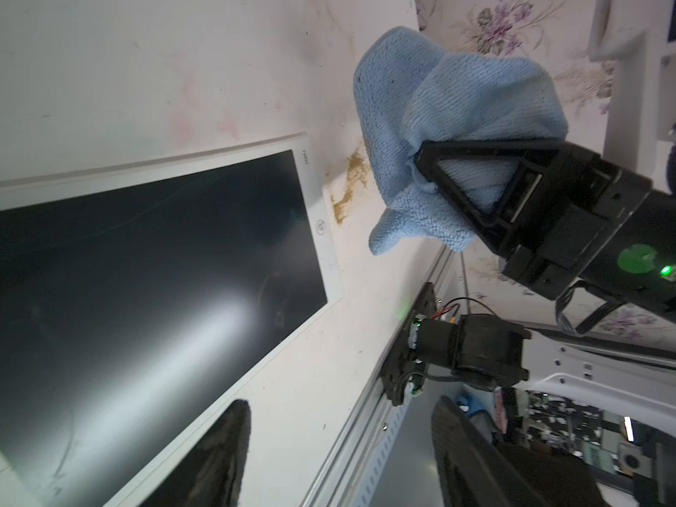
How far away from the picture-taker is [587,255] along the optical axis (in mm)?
145

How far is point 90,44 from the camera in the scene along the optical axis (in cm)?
14.0

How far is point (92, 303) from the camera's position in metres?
0.144

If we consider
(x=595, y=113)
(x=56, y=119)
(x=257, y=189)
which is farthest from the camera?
(x=595, y=113)

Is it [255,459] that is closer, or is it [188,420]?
[188,420]

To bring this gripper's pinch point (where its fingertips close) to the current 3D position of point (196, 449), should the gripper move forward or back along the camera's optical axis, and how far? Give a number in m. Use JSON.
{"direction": "back", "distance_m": 0.023}

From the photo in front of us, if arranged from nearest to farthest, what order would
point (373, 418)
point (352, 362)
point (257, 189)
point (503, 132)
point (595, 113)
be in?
point (503, 132) < point (257, 189) < point (352, 362) < point (373, 418) < point (595, 113)

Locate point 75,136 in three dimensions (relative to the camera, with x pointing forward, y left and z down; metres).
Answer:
(0.137, 0.125, -0.052)

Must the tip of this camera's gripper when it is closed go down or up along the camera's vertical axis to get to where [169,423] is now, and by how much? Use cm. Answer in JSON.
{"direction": "down", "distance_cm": 4.7}

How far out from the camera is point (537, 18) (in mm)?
437

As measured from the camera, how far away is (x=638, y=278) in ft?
0.497

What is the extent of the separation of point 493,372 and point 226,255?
1.075 feet

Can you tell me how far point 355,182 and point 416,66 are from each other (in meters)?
0.144

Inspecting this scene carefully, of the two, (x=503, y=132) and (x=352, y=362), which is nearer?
(x=503, y=132)

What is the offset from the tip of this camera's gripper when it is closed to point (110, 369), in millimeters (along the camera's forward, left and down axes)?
(54, 120, 7)

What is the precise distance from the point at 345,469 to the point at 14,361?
30.9 centimetres

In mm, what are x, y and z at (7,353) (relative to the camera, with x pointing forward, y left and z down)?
(122, 139, 39)

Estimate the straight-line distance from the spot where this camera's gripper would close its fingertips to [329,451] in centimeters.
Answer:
25.1

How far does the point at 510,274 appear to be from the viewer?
16.9 cm

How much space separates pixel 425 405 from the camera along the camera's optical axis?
522 mm

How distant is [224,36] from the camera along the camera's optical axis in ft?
0.635

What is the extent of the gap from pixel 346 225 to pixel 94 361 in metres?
0.227

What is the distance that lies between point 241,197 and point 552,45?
0.549m

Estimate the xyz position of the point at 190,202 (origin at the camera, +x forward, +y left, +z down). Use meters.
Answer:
(0.179, 0.092, -0.030)

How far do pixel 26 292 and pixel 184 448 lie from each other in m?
0.120

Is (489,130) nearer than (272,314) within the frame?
Yes

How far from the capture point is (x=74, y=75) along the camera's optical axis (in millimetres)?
135
